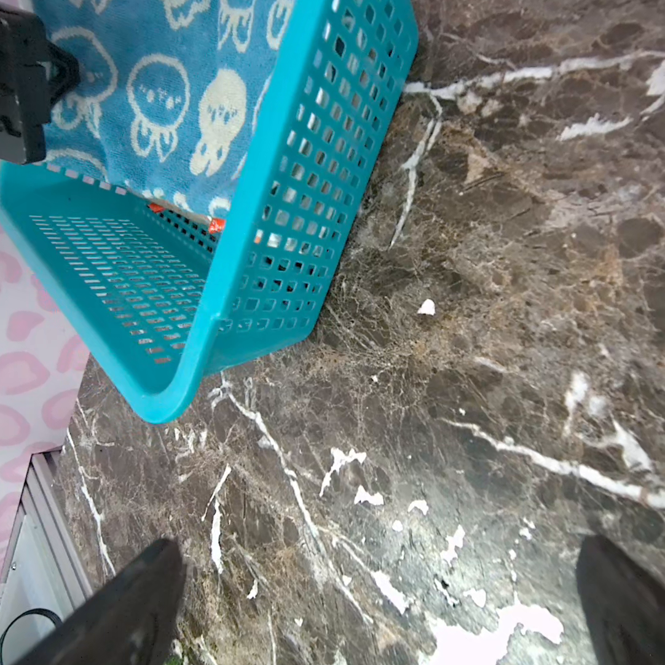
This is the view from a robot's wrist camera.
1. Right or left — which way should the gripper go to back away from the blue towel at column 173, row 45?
right
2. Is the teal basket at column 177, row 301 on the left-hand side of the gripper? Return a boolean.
true
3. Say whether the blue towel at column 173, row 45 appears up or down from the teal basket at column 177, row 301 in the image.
up
